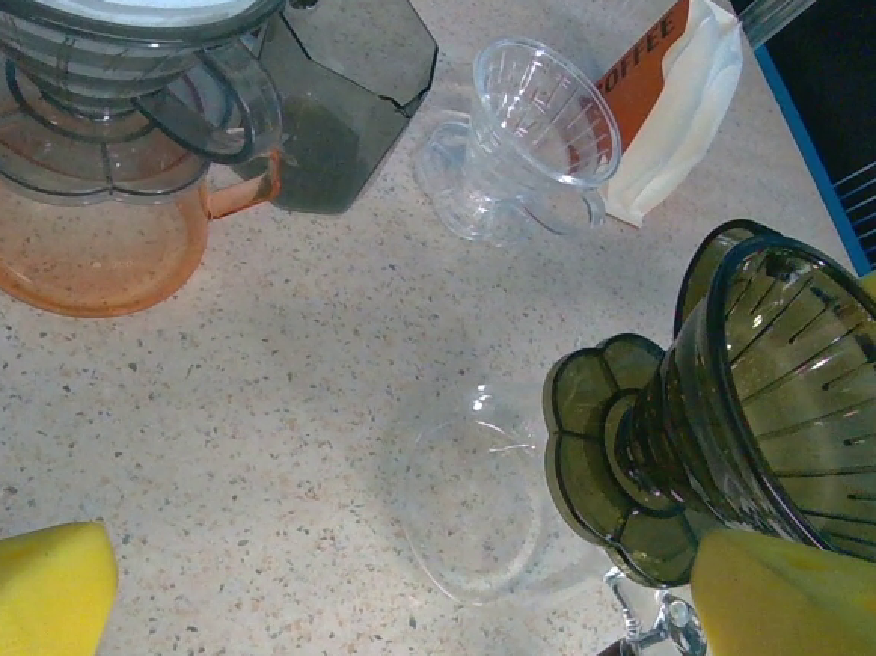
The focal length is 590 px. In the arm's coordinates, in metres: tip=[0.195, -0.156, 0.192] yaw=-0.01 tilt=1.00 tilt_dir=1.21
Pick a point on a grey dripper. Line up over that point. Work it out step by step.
Grey dripper: pixel (61, 89)
Going straight down, the gripper lands at: (193, 595)
Gap right in the picture: about -0.080 m
Gap up in the picture: about 0.133 m
Picture right, in the arm's axes = (cos(yaw), sin(yaw)) = (cos(-0.01), sin(-0.01)) = (1.000, -0.010)
Picture up, in the arm's axes = (-sin(yaw), cos(yaw)) = (0.010, 1.000)
Move = gap right * picture right + gap up * picture up = -0.080 * (1.000, -0.010) + 0.133 * (0.010, 1.000) = (-0.079, 0.134) m
New position = tip + move = (0.195, -0.156) + (-0.079, 0.134) = (0.116, -0.022) m
Distance to move = sqrt((-0.079)^2 + 0.134^2) = 0.156 m
Lined up before the move (within 0.02 m)? 0.156 >= 0.02, so no
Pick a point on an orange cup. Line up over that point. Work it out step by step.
Orange cup: pixel (61, 240)
Going straight down, the gripper lands at: (193, 595)
Gap right in the picture: about -0.083 m
Gap up in the picture: about 0.148 m
Picture right, in the arm's axes = (cos(yaw), sin(yaw)) = (cos(-0.01), sin(-0.01)) = (1.000, -0.010)
Picture up, in the arm's axes = (-sin(yaw), cos(yaw)) = (0.010, 1.000)
Move = gap right * picture right + gap up * picture up = -0.083 * (1.000, -0.010) + 0.148 * (0.010, 1.000) = (-0.082, 0.149) m
New position = tip + move = (0.195, -0.156) + (-0.082, 0.149) = (0.113, -0.007) m
Distance to move = sqrt((-0.082)^2 + 0.149^2) = 0.170 m
Lined up before the move (within 0.02 m)? 0.170 >= 0.02, so no
